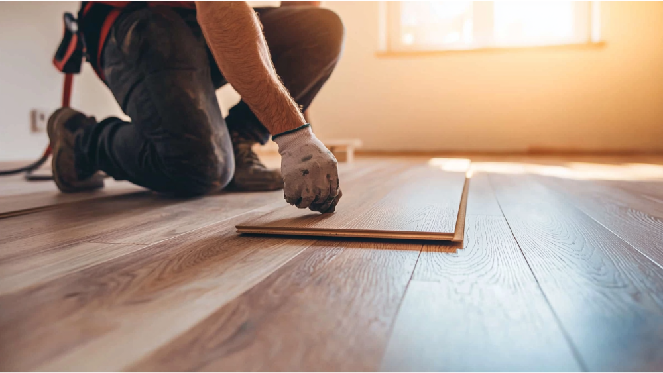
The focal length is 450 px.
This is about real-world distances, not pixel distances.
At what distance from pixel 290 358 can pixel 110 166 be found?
46.7 inches

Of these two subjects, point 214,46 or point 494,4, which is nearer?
point 214,46

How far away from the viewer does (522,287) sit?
48 cm

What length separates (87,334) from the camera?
39 centimetres

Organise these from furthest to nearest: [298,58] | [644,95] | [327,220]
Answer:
[644,95] → [298,58] → [327,220]

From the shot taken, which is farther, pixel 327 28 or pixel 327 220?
pixel 327 28

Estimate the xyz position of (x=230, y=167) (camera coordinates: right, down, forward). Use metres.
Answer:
(-0.29, -0.05, 1.27)

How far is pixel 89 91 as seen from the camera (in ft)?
8.96

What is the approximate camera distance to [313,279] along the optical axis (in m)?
0.52

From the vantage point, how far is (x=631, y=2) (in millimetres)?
3584

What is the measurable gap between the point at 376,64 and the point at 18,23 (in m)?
2.76

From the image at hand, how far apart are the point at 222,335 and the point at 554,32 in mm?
4253

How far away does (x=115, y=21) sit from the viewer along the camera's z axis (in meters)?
1.28

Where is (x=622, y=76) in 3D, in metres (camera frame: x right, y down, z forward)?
(2.41, -0.91, 3.68)

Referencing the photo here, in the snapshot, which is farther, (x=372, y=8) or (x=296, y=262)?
(x=372, y=8)

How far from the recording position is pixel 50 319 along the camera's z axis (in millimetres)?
424

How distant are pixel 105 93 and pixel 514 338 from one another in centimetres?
303

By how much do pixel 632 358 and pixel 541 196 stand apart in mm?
978

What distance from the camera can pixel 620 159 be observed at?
118 inches

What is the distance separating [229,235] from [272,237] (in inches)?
3.3

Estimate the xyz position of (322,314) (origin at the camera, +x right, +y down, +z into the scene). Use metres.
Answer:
(-0.01, 0.12, 0.42)

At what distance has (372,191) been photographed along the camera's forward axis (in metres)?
1.27

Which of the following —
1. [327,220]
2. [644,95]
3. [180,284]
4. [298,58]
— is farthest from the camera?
[644,95]
